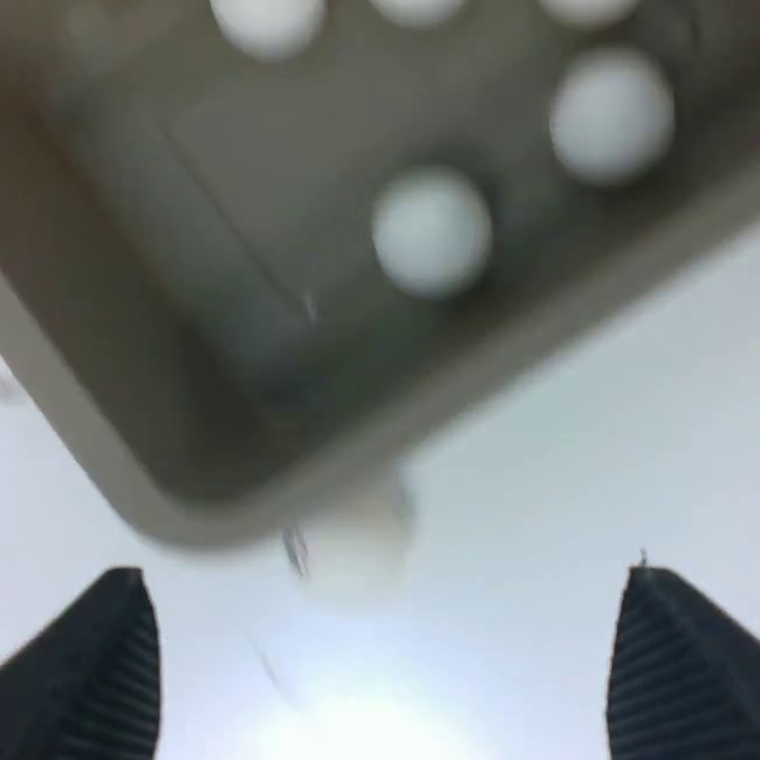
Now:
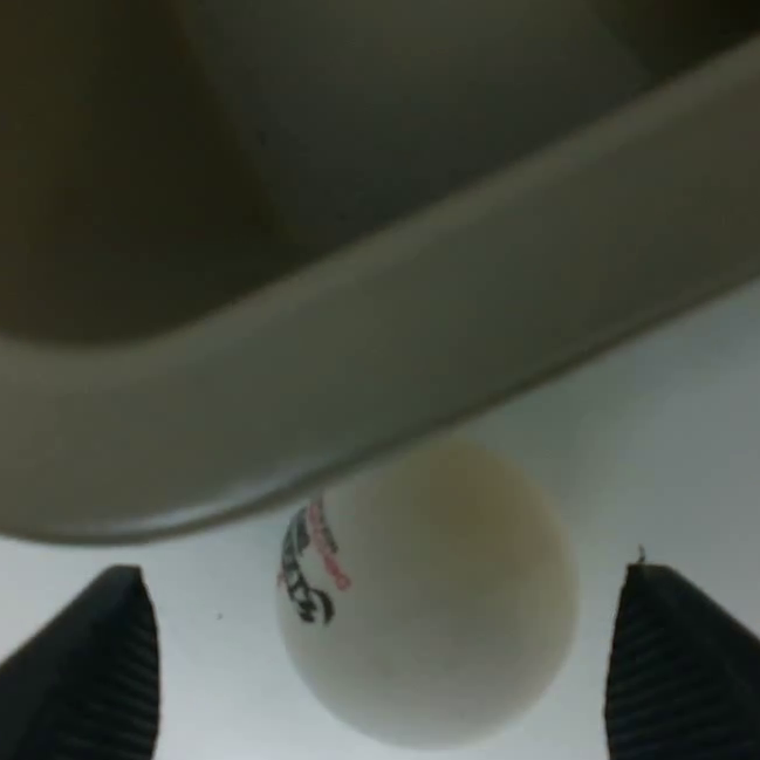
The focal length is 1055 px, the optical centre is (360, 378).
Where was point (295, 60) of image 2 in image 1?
[299, 348]
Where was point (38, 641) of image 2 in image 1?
on the gripper
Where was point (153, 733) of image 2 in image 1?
on the gripper
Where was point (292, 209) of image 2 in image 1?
[308, 415]
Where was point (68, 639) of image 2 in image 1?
on the gripper
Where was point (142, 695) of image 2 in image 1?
on the gripper
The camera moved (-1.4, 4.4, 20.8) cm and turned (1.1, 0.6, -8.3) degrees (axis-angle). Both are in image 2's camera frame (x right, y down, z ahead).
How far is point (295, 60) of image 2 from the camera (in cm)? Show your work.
In image 1: (299, 348)
Lens distortion: small
Corrected for the turn = (299, 348) rotated by (-1.1, -0.6, 8.3) degrees = (291, 359)
Disparity in y = 359 − 60 = 299 px
Pixels from centre = 359 − 378 = -19 px
Depth = (focal length × move down − pixels from centre × move ahead) ÷ disparity = (1055 × 4.4 − (-19) × 20.8) ÷ 299 = (4642 − (-395.2)) ÷ 299 = 5037.2 ÷ 299 = 16.8 cm
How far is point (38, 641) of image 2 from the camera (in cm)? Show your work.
In image 1: it moves with the camera, so can't triangulate
Depth ≈ 9.6 cm
